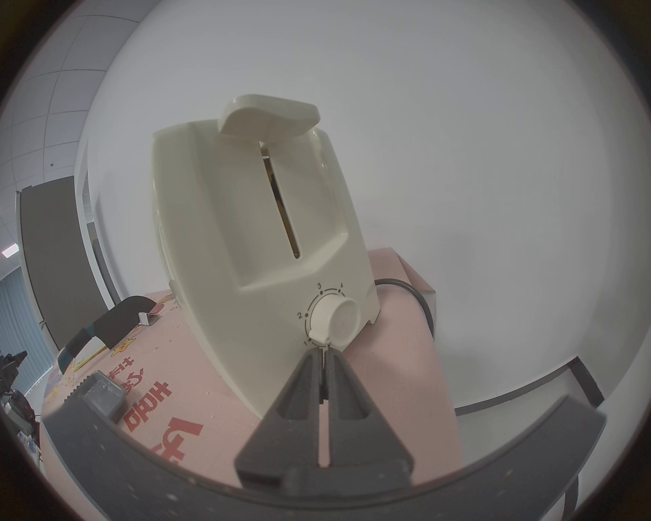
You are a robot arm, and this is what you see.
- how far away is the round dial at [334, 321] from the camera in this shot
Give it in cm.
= 8.6
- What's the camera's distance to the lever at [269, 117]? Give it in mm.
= 58
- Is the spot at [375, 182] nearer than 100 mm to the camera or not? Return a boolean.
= False
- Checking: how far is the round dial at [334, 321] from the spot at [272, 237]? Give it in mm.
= 52
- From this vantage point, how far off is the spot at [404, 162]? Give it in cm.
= 26.8
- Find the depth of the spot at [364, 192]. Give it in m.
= 0.307
